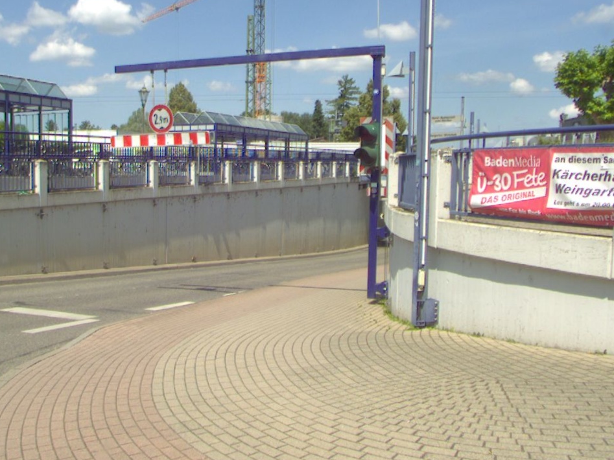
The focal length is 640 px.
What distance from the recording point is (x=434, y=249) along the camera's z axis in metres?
8.20

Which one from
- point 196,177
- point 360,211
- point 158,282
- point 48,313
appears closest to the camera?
point 48,313

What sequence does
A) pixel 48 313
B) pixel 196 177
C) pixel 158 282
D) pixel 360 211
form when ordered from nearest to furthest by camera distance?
pixel 48 313, pixel 158 282, pixel 196 177, pixel 360 211

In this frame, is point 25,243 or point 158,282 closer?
point 25,243

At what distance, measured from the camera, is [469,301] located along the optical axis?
25.3 feet

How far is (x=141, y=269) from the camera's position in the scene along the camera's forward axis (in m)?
19.5

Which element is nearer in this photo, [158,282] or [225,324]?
[225,324]

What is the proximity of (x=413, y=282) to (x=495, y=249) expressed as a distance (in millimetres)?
2023

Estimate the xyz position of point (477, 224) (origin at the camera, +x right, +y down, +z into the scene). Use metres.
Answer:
(2.16, -0.08, 8.74)

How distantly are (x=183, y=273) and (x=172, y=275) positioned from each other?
813 millimetres

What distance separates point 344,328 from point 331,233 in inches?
1130

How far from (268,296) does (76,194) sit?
23.5 feet

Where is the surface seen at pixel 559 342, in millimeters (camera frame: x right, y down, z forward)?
(2375, 1033, 6627)

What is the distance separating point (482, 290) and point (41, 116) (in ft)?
58.9

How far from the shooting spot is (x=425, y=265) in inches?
324

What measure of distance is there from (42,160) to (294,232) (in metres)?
17.4

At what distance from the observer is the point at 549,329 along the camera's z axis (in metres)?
6.71

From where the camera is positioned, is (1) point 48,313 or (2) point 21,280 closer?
(1) point 48,313

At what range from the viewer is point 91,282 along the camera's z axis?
1576 centimetres

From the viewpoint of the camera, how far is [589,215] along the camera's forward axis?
6213 mm

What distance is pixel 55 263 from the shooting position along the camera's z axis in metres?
16.6

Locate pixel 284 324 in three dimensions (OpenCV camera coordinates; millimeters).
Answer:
(-335, 1300, 9199)

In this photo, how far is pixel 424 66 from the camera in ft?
26.2
